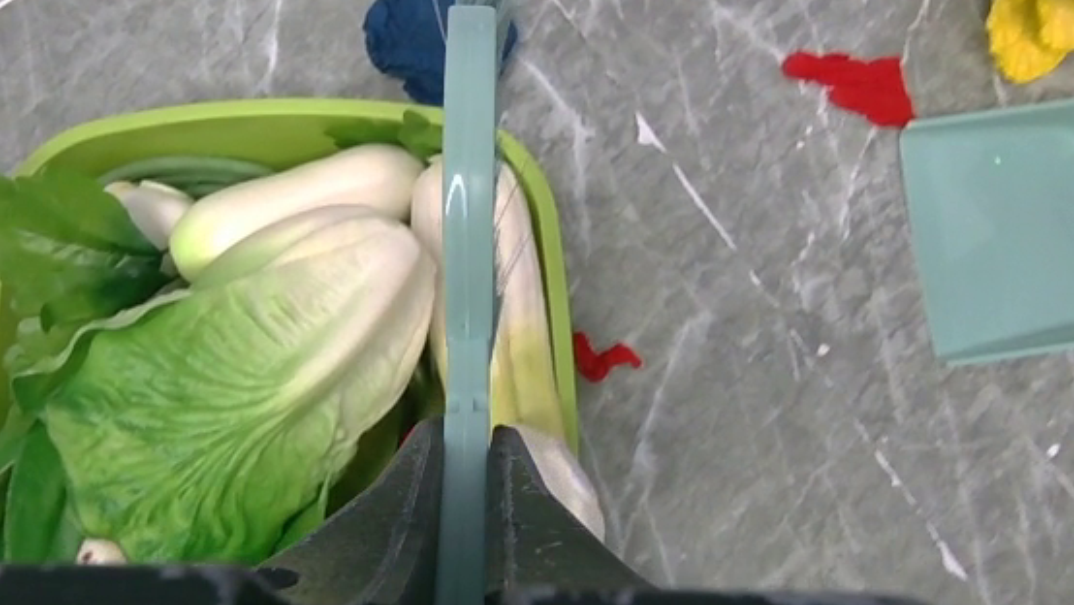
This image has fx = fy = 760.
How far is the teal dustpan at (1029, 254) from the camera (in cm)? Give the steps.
Real size ≈ 14.4 cm
Opposite edges: (1010, 109), (1043, 352)
Size in the image = √((1043 - 1010)² + (352 - 109)²) = 245 px
Distance = focal length · real size / size in the image = 760 · 14.4 / 245 = 44.7 cm
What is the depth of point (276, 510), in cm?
31.1
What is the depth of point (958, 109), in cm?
44.6
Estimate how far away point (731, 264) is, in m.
0.440
